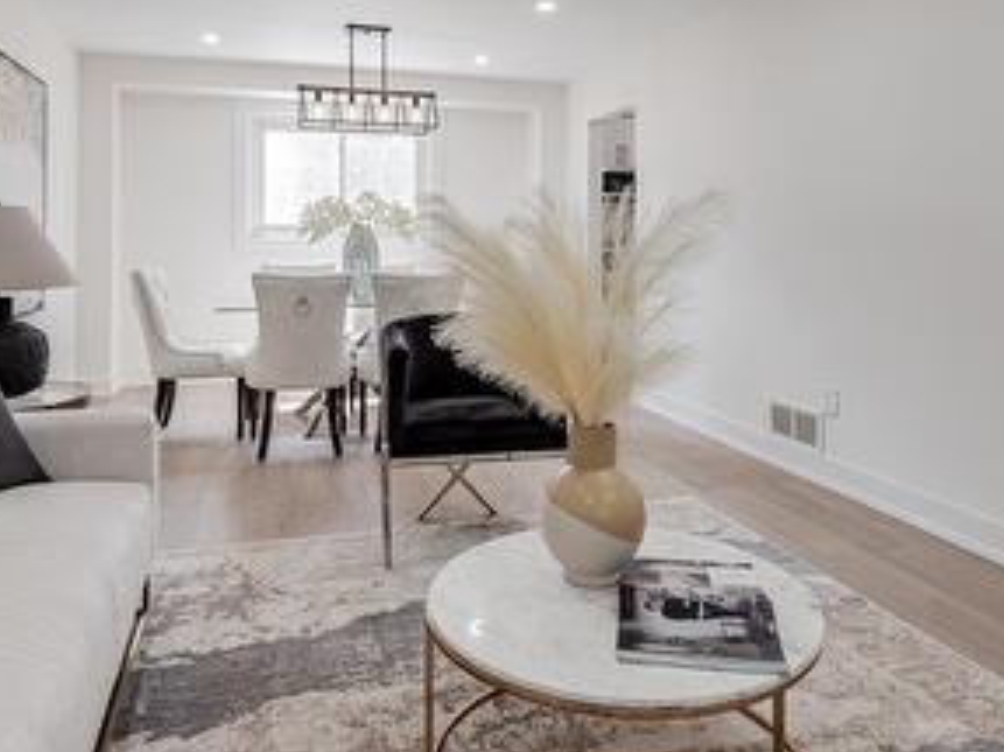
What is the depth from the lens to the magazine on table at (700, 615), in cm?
152.5
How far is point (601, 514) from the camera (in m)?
1.647
